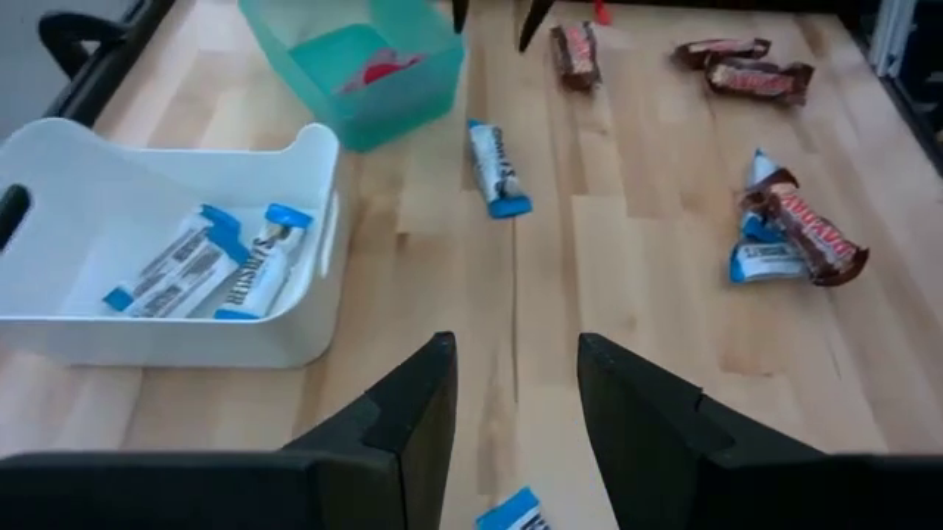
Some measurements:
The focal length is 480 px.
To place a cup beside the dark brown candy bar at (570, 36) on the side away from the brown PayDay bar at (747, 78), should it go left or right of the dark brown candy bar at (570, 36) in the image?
Left.
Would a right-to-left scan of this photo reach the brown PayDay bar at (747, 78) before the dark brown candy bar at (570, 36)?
Yes.
